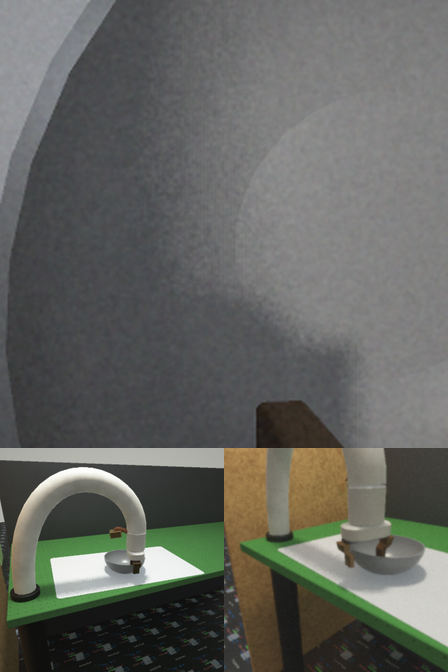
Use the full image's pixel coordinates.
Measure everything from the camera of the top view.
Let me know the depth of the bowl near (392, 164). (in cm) 17.2
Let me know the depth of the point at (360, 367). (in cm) 18.1
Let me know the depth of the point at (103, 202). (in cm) 14.2
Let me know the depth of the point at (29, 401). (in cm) 11.9
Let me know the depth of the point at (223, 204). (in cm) 16.5
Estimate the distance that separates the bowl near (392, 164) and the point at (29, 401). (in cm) 9.6
